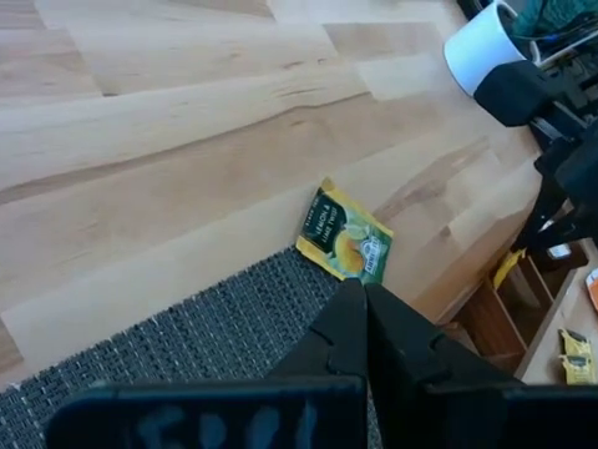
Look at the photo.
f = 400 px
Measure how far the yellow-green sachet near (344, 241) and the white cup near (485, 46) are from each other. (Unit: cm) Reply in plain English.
Measured in 3D, the distance from the yellow-green sachet near (344, 241) to the white cup near (485, 46) is 34.0 centimeters.
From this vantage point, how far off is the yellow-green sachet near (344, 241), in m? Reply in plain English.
Relative to the camera, the yellow-green sachet near (344, 241) sits at a depth of 0.293 meters.
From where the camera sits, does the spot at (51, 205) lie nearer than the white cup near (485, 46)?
yes
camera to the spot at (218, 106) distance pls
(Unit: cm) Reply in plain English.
The distance between the lens and the spot at (218, 106) is 28.3 centimeters.
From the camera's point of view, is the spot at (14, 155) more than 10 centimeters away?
yes
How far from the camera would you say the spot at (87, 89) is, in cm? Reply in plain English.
The depth of the spot at (87, 89) is 23.8 centimeters.
